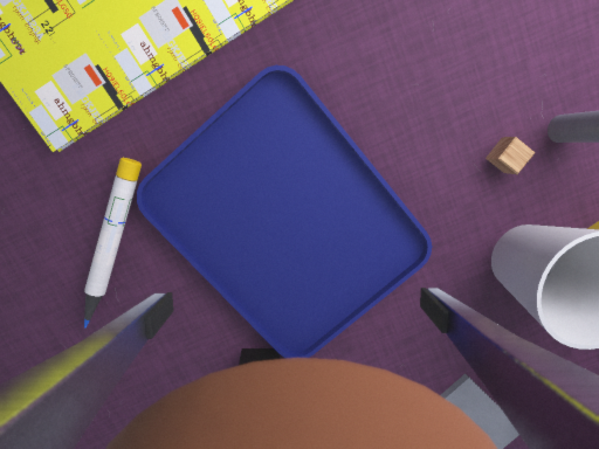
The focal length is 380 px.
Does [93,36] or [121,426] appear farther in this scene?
[121,426]

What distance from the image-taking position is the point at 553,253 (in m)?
0.250

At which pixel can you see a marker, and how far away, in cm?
(110, 234), 29.6 cm

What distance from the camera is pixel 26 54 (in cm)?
27.3

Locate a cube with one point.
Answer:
[510,154]

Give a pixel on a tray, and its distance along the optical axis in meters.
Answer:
[284,214], 0.311 meters

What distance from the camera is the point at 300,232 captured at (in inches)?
12.39

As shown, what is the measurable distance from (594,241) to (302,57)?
10.07 inches

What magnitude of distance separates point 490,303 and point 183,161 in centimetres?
28.8

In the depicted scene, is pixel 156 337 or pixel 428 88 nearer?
pixel 428 88

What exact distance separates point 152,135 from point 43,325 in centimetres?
18.8

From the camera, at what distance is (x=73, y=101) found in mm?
281

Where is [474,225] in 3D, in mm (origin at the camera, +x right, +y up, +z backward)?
(147, 0, -323)

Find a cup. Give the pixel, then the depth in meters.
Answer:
[563,284], 0.316 meters

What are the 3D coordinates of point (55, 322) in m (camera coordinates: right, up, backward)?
(-0.206, -0.083, -0.324)

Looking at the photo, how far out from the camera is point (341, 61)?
29.2 centimetres

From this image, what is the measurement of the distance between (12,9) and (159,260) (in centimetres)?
20.4

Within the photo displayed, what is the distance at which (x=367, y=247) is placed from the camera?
320 millimetres

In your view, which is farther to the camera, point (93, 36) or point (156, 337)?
point (156, 337)

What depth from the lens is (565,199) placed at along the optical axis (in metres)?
0.322

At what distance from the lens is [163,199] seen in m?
0.304
